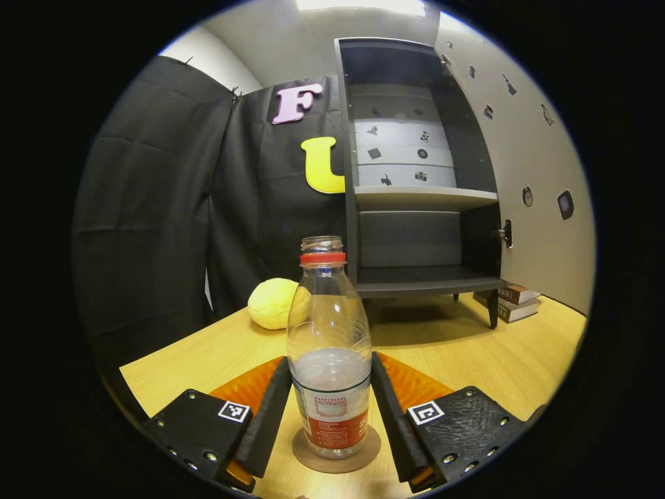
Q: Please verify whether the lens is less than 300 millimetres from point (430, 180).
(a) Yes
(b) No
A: b
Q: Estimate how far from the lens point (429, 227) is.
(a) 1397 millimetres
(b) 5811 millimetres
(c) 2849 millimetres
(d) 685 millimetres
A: d
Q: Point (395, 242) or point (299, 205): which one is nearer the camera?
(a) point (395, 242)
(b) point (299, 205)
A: a
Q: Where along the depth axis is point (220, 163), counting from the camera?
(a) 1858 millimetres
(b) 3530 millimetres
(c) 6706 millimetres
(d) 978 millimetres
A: d
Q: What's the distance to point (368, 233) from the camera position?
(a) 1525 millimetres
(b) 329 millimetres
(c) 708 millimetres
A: c
